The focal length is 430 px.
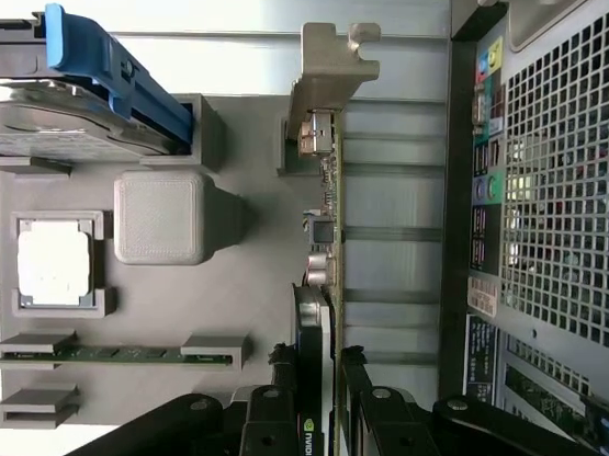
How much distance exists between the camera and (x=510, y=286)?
0.209 meters

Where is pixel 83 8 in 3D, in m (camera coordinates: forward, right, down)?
(0.273, -0.142, -0.142)

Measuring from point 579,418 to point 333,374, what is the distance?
0.302ft

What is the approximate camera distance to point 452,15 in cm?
25.6

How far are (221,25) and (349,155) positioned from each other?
0.379 ft

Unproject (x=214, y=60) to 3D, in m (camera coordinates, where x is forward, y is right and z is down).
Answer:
(0.272, -0.057, -0.106)

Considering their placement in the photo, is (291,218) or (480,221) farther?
(291,218)

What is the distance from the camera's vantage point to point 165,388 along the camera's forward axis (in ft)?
0.892

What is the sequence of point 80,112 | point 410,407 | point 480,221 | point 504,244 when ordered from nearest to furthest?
1. point 410,407
2. point 80,112
3. point 504,244
4. point 480,221

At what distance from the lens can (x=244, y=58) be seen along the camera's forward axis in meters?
0.272

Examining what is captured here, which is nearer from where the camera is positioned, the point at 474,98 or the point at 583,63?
the point at 583,63

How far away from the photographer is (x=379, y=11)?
10.63 inches

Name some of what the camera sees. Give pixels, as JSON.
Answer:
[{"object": "gpu", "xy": [330, 216]}]

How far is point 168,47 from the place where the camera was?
0.273m

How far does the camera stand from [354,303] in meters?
0.276

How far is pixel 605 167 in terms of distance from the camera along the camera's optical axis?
0.147m

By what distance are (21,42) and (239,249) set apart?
0.171 meters

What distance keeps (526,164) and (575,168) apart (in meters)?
0.037
